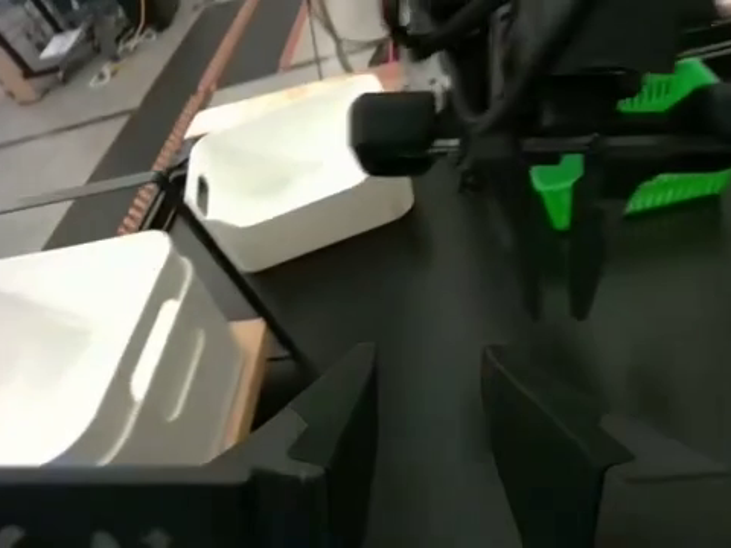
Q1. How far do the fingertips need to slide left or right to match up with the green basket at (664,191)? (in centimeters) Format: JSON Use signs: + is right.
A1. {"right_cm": 19.6}

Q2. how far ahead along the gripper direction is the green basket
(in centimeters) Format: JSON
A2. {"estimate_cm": 27.0}

